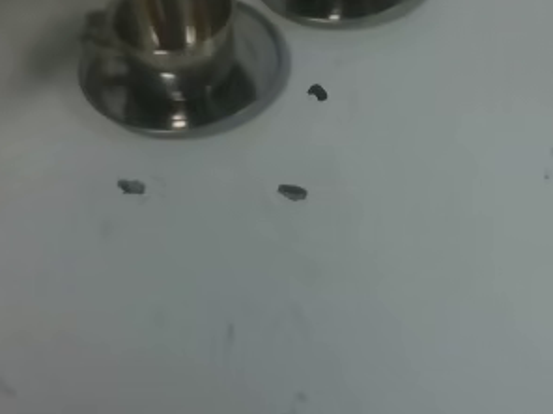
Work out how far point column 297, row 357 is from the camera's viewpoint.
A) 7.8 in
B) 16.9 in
B
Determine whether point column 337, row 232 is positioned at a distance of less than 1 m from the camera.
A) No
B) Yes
B
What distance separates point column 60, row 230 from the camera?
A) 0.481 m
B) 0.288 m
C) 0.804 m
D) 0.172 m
A
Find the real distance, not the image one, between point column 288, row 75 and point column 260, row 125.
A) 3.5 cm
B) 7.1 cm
A
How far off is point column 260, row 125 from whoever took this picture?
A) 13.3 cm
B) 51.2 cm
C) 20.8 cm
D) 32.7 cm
B
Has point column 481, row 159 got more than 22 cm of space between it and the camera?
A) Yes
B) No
A
